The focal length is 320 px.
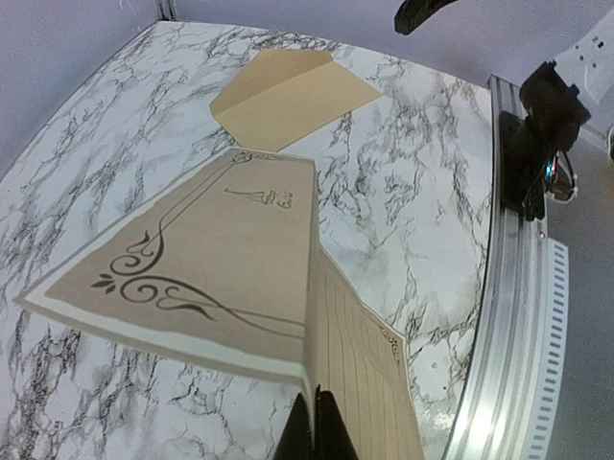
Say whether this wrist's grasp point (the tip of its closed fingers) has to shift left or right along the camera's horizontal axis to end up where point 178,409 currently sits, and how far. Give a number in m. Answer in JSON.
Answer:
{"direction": "left", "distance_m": 0.123}

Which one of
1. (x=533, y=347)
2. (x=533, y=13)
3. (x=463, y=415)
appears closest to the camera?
(x=463, y=415)

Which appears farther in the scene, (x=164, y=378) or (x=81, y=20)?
(x=81, y=20)

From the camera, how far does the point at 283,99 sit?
16.72 inches

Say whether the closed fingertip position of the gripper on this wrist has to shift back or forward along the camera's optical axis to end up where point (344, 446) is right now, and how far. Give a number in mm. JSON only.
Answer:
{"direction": "back", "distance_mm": 30}

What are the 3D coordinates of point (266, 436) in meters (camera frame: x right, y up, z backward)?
(-0.041, -0.174, -0.244)

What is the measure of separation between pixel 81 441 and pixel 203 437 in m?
0.14

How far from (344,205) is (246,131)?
162mm

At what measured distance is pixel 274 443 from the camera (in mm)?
241

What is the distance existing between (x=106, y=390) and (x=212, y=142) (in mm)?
311

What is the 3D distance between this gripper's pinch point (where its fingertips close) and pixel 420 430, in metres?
0.22

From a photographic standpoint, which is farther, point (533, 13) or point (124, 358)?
point (533, 13)

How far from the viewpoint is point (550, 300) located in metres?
0.31

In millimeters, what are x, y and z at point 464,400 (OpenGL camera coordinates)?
(146, -157, -262)

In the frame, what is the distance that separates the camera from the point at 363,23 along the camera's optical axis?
49.2cm

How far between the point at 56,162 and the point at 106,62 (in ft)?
0.85

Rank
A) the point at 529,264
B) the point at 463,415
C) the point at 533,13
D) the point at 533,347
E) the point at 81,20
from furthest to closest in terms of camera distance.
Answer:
1. the point at 81,20
2. the point at 533,13
3. the point at 529,264
4. the point at 533,347
5. the point at 463,415

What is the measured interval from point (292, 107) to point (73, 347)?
0.40 m

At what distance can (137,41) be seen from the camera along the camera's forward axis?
51.7 cm

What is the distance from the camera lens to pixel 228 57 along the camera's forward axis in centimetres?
47.5

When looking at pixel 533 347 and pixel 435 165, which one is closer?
pixel 533 347

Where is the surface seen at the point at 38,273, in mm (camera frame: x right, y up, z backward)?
(-334, -45, -296)

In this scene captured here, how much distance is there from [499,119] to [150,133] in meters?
0.53

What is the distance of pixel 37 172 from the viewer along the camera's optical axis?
1.193 ft

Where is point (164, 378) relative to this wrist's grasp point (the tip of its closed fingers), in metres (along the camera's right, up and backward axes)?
(-0.139, -0.078, -0.168)

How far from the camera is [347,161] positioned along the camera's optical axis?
1.237ft

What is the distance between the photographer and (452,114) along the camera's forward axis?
0.43 m
